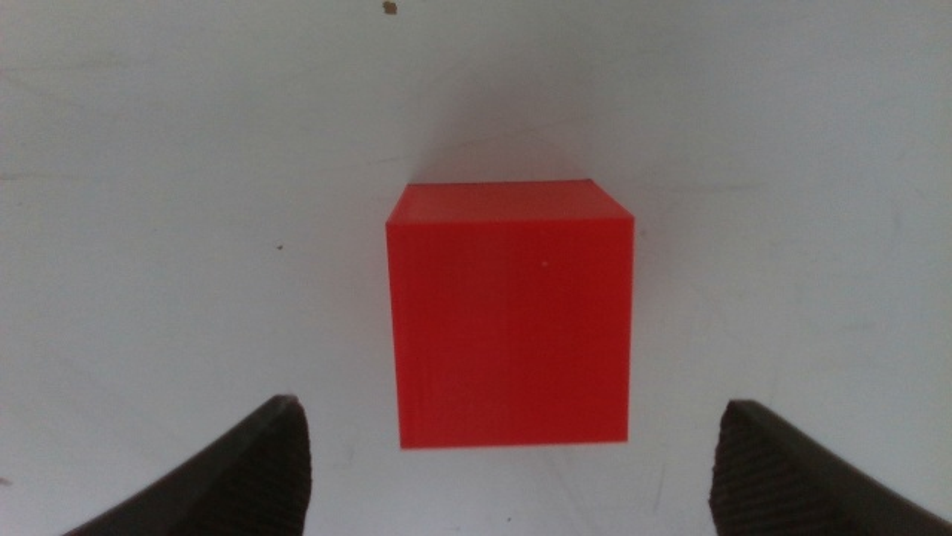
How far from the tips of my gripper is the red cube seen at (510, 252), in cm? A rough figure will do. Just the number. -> 4
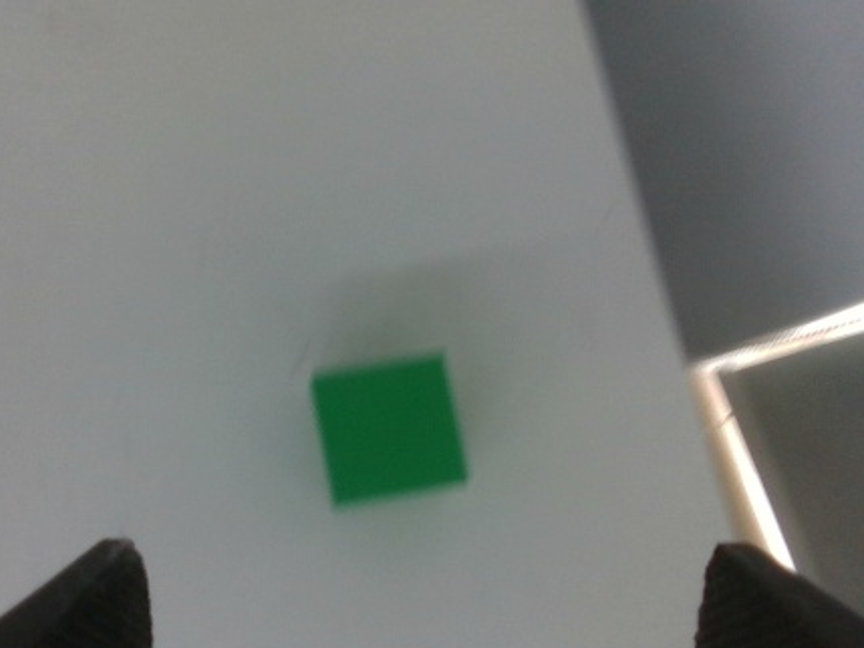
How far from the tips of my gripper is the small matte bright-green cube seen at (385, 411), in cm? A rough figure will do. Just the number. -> 20
